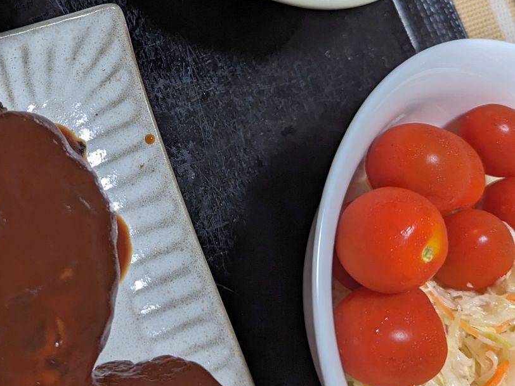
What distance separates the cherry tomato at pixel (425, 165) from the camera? Approx. 0.314 meters.
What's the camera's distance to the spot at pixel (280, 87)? Approx. 0.337 meters.
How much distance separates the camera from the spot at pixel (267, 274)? Approx. 0.319 meters.
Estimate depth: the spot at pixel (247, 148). Approx. 0.329 meters.
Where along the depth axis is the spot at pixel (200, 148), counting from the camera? Approx. 0.324 meters.
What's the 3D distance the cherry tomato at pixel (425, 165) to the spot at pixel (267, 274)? Approx. 0.057 meters.
